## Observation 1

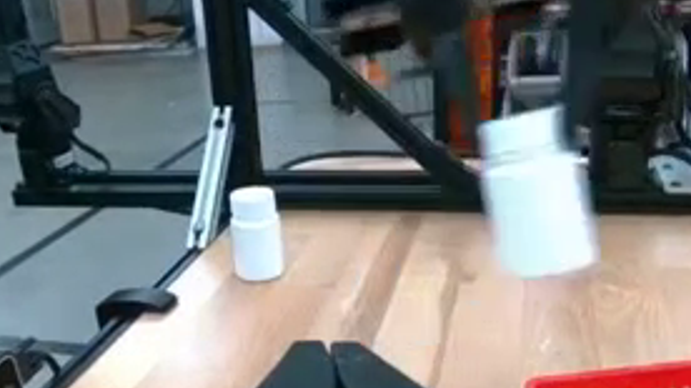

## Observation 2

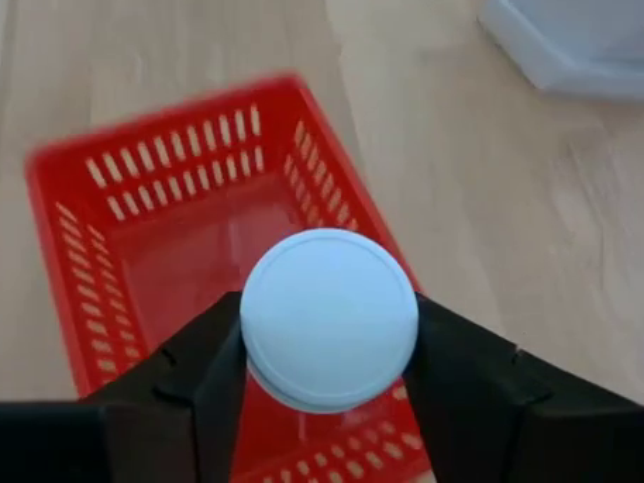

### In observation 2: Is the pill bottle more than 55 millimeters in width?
no

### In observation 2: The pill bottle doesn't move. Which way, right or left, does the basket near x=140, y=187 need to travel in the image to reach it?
right

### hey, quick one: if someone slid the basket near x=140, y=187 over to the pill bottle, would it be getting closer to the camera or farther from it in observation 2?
closer

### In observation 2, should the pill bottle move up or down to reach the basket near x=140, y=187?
up

